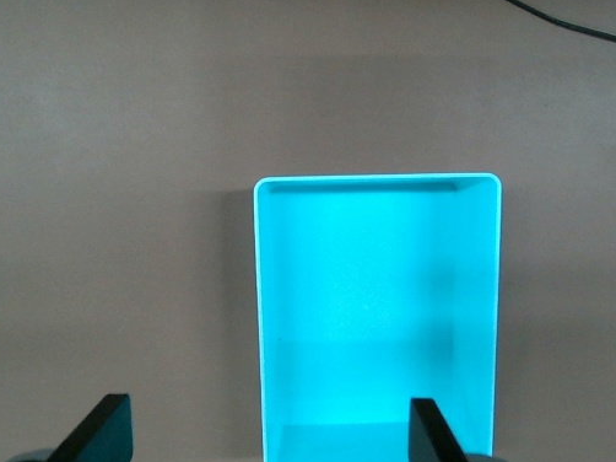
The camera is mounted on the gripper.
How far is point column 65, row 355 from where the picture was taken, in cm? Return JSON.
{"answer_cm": 56.9}
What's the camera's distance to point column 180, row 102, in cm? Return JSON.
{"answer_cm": 53.8}
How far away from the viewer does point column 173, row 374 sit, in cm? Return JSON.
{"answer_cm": 57.4}
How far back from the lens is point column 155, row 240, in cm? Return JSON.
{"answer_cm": 55.5}
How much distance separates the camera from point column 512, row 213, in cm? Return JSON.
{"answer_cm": 56.1}
